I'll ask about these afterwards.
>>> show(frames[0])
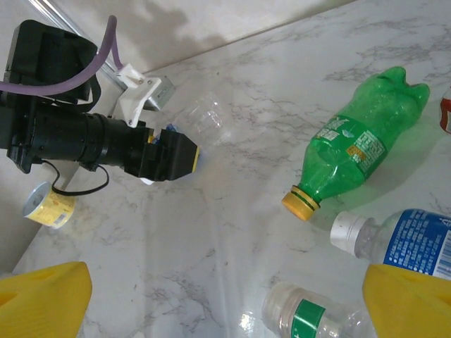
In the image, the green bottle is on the right.
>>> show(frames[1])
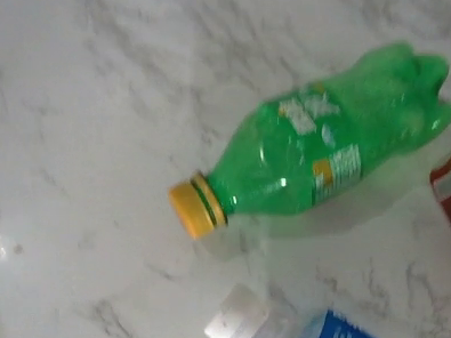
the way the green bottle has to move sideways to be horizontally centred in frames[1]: left.
